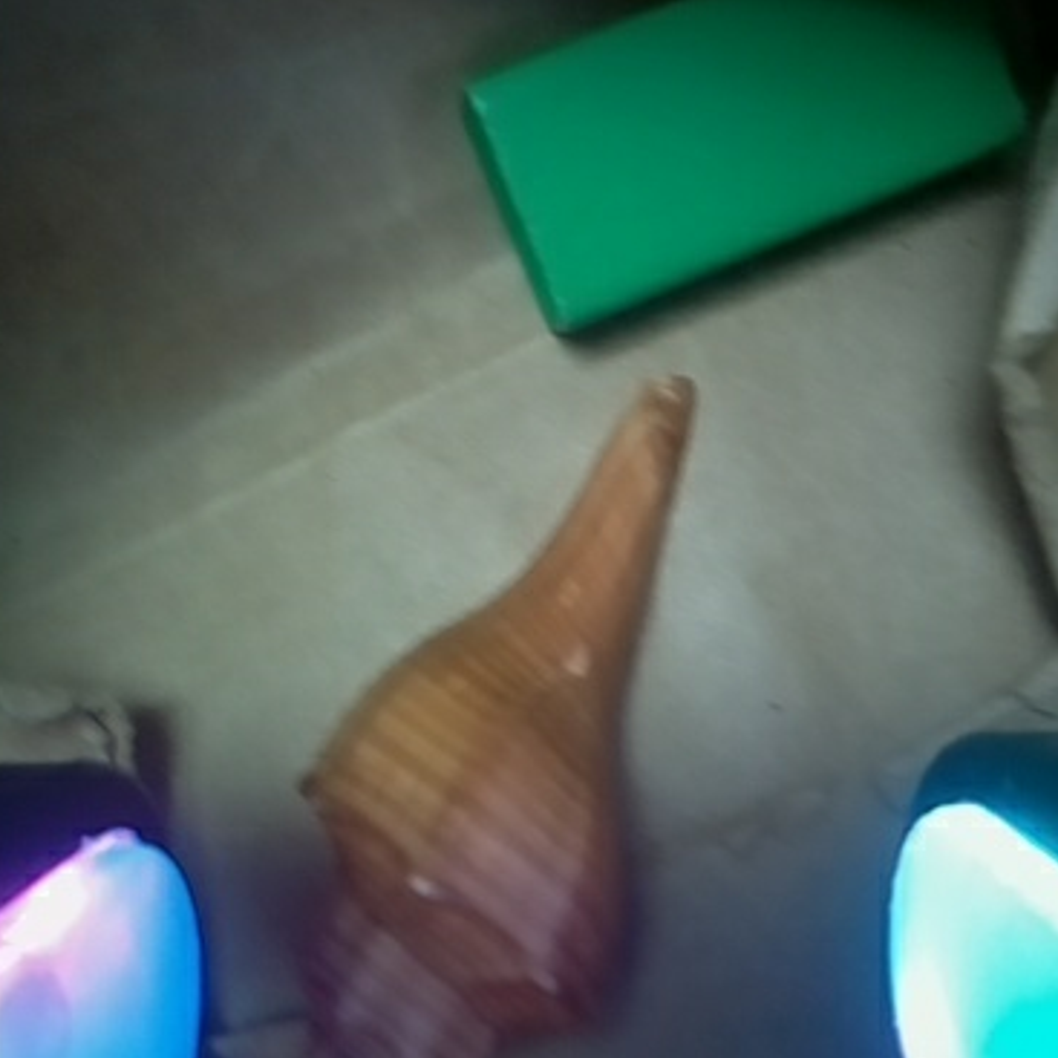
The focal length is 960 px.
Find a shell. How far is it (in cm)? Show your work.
Position in the image: (462, 791)
Edges: (333, 739), (618, 778)
Size in the image = √((618 − 333)² + (778 − 739)²) = 288 px
True size ≈ 2.7 cm
Distance = focal length × true size / size in the image = 960 × 2.7 / 288 = 9.0 cm
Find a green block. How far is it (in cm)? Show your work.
Position in the image: (759, 108)
Edges: (505, 214), (990, 13)
Size in the image = √((990 − 505)² + (214 − 13)²) = 525 px
True size ≈ 6.1 cm
Distance = focal length × true size / size in the image = 960 × 6.1 / 525 = 11.2 cm
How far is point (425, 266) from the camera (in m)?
0.119
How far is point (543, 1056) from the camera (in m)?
0.099
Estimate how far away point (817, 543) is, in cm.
11.0
